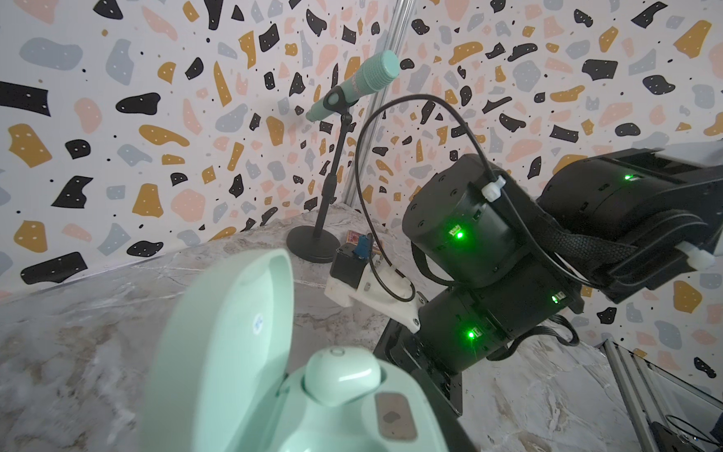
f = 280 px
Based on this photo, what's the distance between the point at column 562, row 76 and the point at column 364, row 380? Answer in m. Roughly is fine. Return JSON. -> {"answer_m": 0.77}
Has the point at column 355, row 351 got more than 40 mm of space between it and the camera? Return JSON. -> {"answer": true}
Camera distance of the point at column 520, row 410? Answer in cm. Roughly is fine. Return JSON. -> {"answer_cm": 40}
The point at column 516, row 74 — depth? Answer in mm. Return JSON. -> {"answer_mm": 649}
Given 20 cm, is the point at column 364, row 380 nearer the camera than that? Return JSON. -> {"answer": true}
